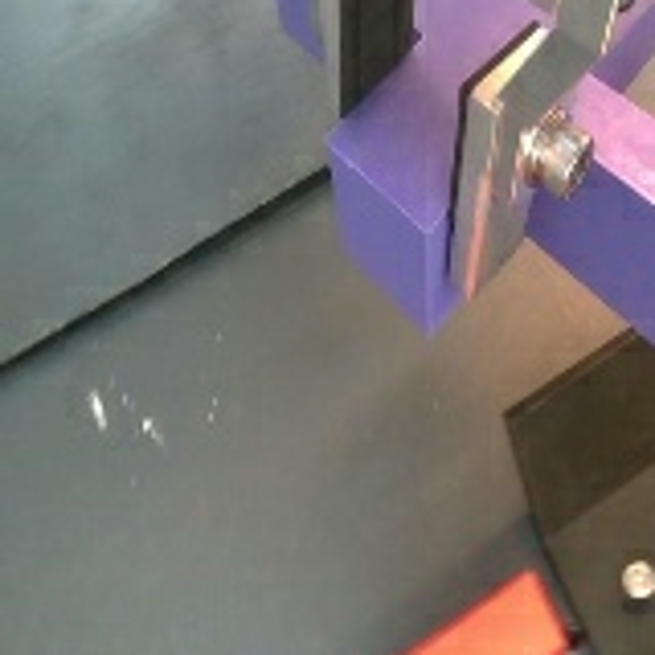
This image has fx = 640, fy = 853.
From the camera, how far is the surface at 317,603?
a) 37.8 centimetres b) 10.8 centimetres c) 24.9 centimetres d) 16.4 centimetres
c) 24.9 centimetres
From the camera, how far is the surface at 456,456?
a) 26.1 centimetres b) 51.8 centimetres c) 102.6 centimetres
a) 26.1 centimetres
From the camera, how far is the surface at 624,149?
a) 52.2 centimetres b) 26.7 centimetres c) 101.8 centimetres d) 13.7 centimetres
d) 13.7 centimetres
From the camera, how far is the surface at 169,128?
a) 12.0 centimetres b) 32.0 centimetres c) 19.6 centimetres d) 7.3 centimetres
b) 32.0 centimetres
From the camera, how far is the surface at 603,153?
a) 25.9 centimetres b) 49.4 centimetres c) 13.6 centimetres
c) 13.6 centimetres
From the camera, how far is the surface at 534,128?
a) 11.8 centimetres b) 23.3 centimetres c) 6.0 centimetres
a) 11.8 centimetres
